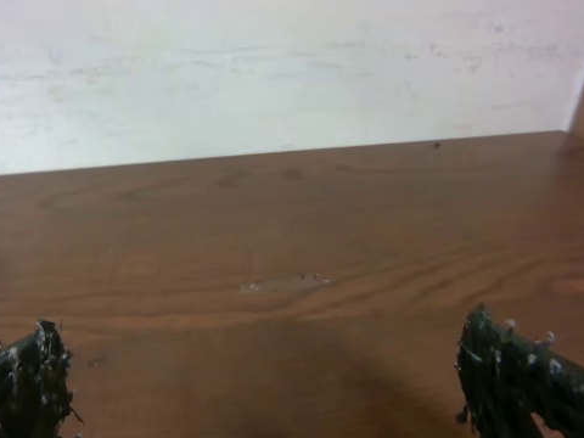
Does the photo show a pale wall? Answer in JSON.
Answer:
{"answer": true}
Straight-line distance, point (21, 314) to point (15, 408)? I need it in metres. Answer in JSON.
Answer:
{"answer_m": 0.316}
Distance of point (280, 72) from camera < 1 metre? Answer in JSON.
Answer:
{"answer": true}
